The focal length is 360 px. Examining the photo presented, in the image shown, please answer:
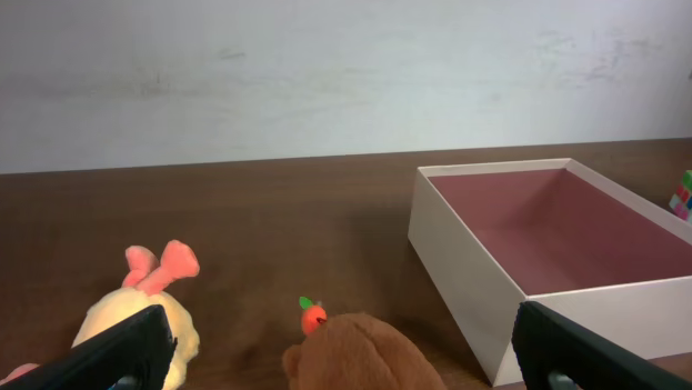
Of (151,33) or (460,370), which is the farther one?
(151,33)

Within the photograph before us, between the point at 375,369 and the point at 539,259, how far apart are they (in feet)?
0.973

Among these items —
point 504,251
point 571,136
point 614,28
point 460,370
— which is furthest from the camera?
point 571,136

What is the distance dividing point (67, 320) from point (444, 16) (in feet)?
2.011

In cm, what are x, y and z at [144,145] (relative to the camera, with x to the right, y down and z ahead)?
(-32.0, -7.9, 57.2)

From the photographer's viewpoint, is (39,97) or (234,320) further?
(39,97)

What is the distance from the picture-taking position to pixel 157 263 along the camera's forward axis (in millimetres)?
283

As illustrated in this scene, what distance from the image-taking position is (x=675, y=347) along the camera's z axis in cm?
29.6

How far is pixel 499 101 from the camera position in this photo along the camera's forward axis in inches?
25.72

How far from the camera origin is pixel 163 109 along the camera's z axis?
21.72 inches

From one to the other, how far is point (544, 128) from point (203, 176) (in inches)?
24.92

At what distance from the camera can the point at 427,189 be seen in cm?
35.3

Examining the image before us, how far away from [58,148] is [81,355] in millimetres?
631

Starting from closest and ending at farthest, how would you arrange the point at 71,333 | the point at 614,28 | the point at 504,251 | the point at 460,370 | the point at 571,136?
the point at 460,370
the point at 71,333
the point at 504,251
the point at 614,28
the point at 571,136

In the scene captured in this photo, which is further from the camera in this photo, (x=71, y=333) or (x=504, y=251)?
(x=504, y=251)

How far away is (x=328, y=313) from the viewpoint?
32.5 centimetres

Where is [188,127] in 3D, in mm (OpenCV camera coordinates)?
(-250, -107, 571)

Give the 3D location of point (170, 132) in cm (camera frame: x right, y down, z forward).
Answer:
(-27.8, -9.9, 57.0)

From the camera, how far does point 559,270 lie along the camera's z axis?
38.4cm

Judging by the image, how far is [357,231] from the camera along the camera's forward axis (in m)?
0.439

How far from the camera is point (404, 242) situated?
42.2 centimetres

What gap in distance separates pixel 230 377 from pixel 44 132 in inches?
19.93

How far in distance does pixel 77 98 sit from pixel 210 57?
202 millimetres
